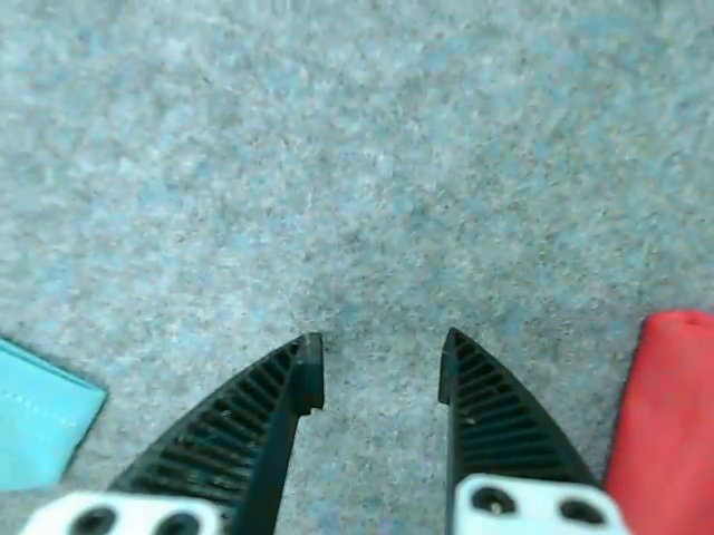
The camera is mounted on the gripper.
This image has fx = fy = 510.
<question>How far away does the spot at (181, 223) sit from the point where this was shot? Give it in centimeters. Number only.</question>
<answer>12.2</answer>
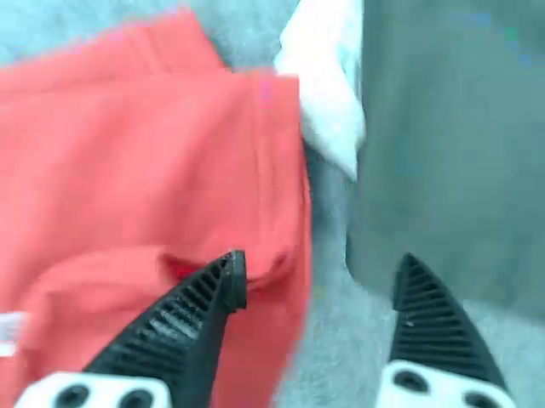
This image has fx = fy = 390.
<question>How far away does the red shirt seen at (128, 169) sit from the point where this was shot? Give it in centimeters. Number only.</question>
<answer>17.4</answer>
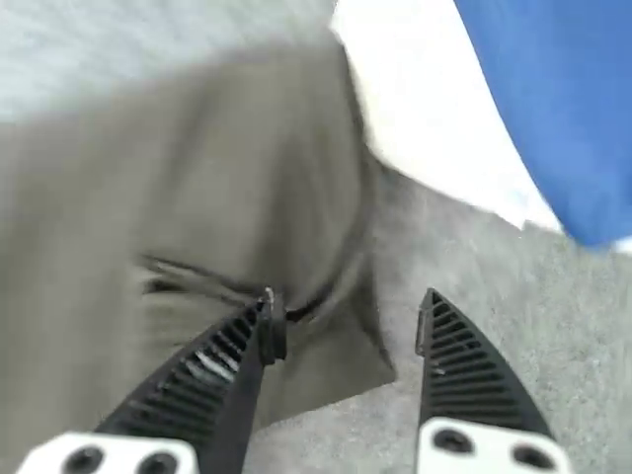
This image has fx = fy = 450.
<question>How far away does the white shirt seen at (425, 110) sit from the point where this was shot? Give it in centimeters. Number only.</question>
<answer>17.2</answer>
